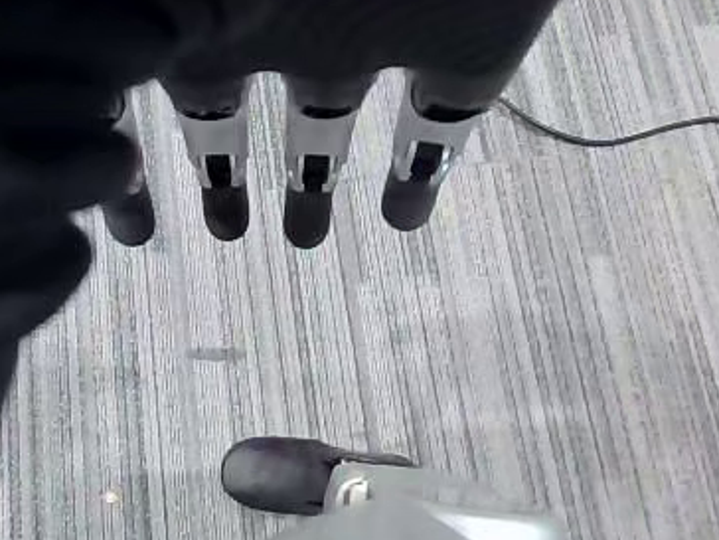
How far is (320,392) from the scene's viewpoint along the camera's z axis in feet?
2.071

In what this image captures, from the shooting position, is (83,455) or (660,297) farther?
(660,297)

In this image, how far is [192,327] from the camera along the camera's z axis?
62.5 cm

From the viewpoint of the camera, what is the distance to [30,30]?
5.1 cm

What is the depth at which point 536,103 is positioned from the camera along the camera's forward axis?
0.753 meters

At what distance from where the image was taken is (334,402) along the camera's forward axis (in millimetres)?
631

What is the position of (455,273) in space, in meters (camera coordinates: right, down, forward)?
(0.097, 0.004, 0.688)

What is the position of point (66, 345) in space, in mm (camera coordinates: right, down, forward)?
(-299, 77, 596)

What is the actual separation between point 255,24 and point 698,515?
73.3cm

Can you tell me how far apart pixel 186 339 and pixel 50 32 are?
0.596 m

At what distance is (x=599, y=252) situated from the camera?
72.2 centimetres

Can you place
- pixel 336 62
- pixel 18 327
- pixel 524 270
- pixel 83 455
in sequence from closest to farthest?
1. pixel 18 327
2. pixel 336 62
3. pixel 83 455
4. pixel 524 270

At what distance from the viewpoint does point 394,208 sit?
20.1 cm

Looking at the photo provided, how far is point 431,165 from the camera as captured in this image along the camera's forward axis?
0.174 meters

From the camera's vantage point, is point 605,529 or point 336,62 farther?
point 605,529

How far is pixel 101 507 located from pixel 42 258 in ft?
1.952

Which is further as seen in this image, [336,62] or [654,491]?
[654,491]

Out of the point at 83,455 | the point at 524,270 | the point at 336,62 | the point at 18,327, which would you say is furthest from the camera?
the point at 524,270

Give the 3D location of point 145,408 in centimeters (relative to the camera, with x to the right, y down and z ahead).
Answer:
(-21.3, 14.0, 59.7)

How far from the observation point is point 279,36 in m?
0.084

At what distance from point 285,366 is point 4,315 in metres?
0.582

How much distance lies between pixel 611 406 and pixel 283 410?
326 millimetres

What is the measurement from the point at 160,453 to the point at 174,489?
3.6cm
